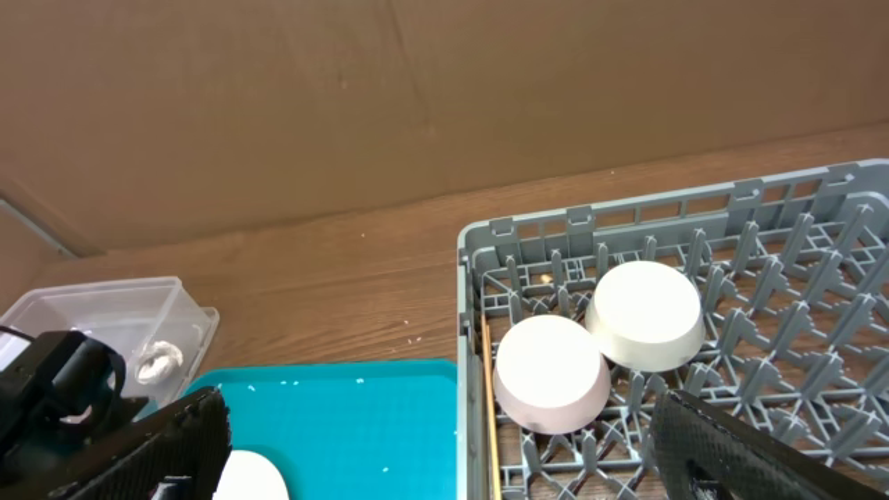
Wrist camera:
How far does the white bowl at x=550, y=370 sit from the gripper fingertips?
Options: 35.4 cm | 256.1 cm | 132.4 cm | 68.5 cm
35.4 cm
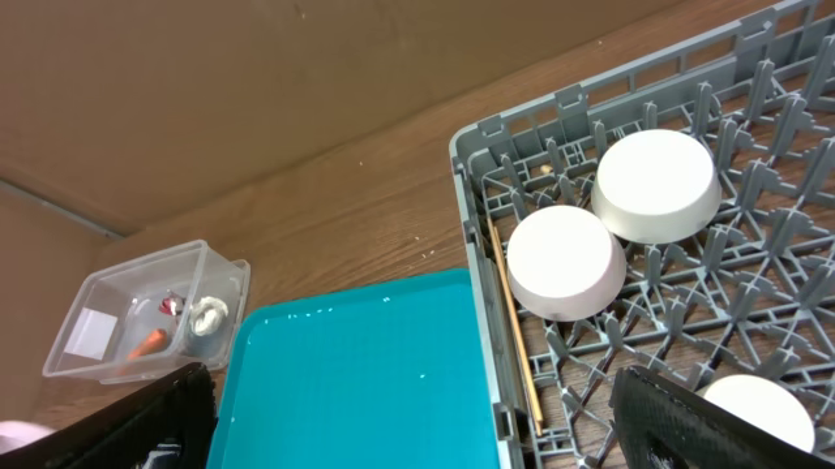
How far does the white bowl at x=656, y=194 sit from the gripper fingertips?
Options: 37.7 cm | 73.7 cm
37.7 cm
